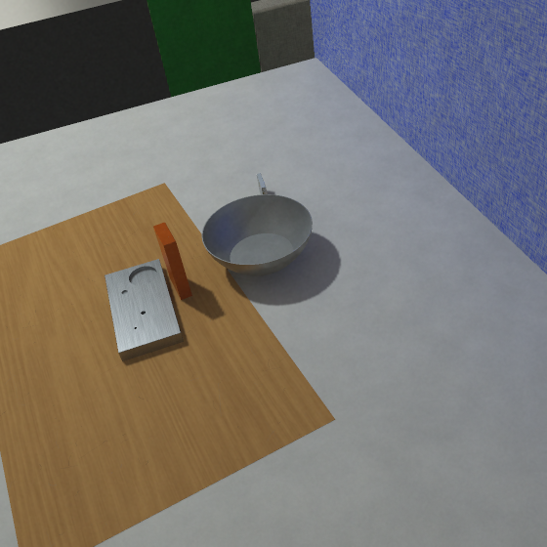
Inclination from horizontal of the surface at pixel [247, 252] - 0 deg
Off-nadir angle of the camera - 48 deg
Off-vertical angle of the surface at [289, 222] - 37 deg
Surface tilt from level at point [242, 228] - 49 deg
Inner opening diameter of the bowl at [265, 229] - 18 cm
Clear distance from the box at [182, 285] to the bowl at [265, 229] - 5 cm
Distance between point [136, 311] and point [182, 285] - 8 cm
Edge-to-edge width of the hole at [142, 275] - 5 cm
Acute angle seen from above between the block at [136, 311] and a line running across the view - 72 deg
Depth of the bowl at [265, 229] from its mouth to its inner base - 6 cm
